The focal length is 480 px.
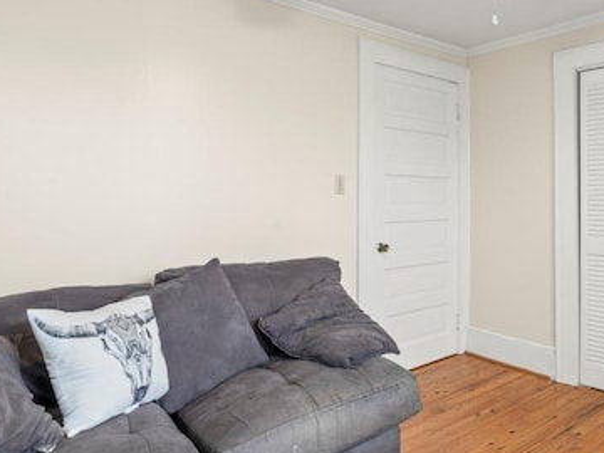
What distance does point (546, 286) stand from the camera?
3.15m

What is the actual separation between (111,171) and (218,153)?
0.53m

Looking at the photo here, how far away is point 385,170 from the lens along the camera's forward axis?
3261 millimetres

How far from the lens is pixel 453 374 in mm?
3325

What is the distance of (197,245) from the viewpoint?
2644 millimetres

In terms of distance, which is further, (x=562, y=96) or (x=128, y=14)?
(x=562, y=96)

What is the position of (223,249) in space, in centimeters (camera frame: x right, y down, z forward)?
(-40, 12, 271)

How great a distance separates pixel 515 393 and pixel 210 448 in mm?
2172

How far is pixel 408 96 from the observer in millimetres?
3360

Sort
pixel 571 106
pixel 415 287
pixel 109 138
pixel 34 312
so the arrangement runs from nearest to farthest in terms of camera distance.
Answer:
pixel 34 312
pixel 109 138
pixel 571 106
pixel 415 287

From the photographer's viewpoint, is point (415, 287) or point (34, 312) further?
point (415, 287)

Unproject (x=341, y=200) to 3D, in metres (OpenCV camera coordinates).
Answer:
(0.27, -0.17, 3.10)

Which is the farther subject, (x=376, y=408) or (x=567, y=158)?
(x=567, y=158)

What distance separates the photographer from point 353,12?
299 centimetres

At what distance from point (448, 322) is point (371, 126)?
5.48ft

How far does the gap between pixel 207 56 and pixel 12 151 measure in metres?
0.99

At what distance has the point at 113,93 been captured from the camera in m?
2.40

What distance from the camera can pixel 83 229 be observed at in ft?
7.74

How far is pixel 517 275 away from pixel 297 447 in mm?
2363

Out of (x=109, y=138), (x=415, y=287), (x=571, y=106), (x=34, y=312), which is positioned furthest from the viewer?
(x=415, y=287)

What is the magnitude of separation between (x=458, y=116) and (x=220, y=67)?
1.92 meters

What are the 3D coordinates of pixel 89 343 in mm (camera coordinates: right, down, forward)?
(-676, 380, 1743)

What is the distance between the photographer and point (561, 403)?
2752mm
